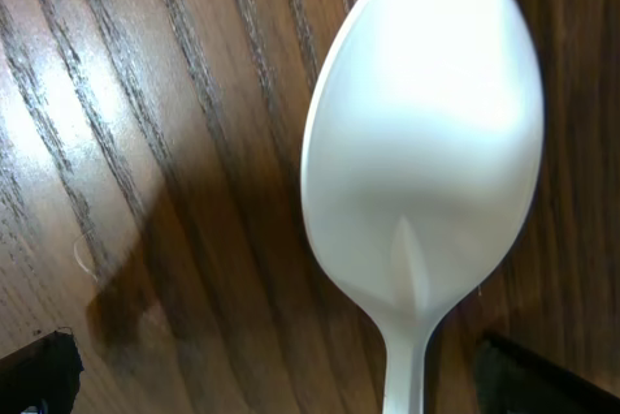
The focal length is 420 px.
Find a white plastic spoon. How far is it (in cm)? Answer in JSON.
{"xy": [421, 147], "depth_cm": 7.3}
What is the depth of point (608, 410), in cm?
5.9
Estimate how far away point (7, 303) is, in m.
0.101
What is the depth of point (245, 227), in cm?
8.8
